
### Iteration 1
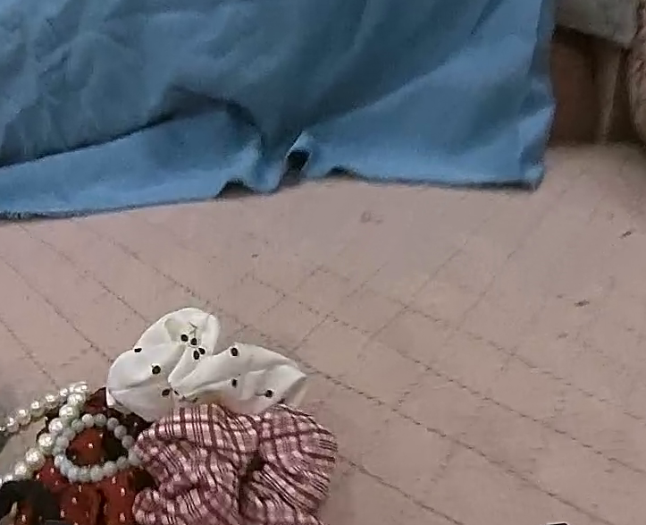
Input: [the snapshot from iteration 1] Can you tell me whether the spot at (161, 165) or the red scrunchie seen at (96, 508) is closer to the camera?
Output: The red scrunchie seen at (96, 508) is the nearer one.

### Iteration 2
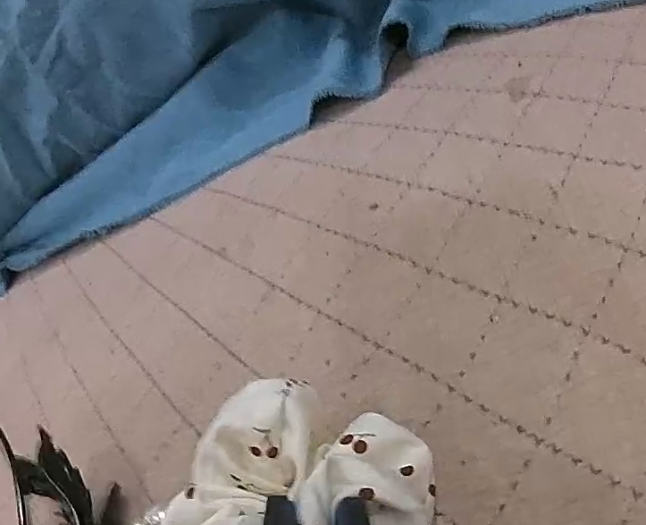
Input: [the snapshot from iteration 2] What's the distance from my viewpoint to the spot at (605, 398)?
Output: Estimated at 13.3 cm.
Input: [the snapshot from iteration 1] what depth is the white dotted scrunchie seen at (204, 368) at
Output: Maybe 19.1 cm.

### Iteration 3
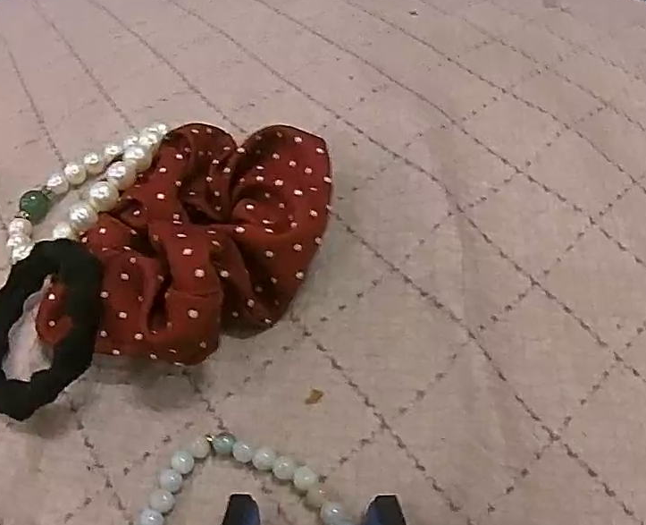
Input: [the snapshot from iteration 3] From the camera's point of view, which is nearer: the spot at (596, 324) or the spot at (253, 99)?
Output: Going with the spot at (596, 324).

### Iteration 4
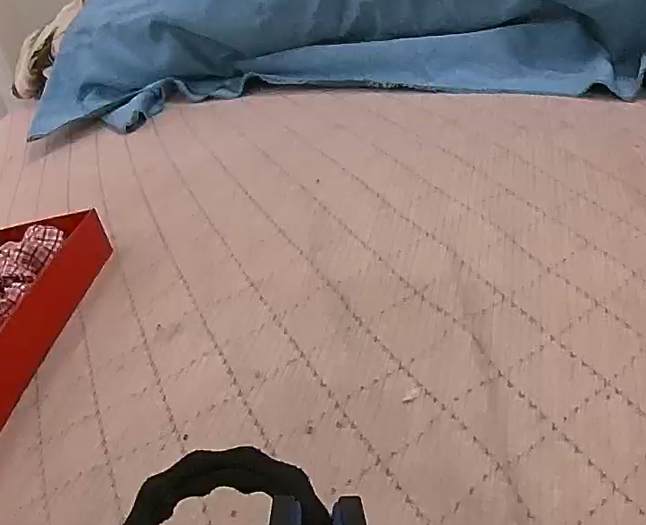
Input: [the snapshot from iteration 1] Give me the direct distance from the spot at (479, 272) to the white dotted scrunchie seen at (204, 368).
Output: Somewhere around 20.7 cm.
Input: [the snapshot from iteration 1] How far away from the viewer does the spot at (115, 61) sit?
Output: That's 45.4 cm.
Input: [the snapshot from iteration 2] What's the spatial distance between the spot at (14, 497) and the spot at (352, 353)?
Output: Around 21.8 cm, point to point.
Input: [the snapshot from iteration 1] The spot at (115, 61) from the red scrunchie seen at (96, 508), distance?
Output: Approximately 40.7 cm.
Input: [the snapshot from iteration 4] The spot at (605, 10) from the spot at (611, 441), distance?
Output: approx 43.9 cm
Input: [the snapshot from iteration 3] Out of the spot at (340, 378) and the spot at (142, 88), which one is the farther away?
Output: The more distant is the spot at (142, 88).
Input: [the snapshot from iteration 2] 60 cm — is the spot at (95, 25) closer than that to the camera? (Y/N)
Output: Y
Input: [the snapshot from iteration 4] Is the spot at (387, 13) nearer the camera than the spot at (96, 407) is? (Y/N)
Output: N
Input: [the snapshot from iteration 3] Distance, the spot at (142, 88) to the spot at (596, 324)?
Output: Around 21.6 cm.
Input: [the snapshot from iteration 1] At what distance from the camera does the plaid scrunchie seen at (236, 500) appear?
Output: The camera is 17.9 cm from the plaid scrunchie seen at (236, 500).
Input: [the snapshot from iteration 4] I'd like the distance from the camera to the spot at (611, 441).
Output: Looks like 17.9 cm.
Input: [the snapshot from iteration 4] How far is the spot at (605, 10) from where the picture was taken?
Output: That's 44.0 cm.
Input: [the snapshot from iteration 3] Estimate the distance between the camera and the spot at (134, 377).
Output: 14.5 cm or so.
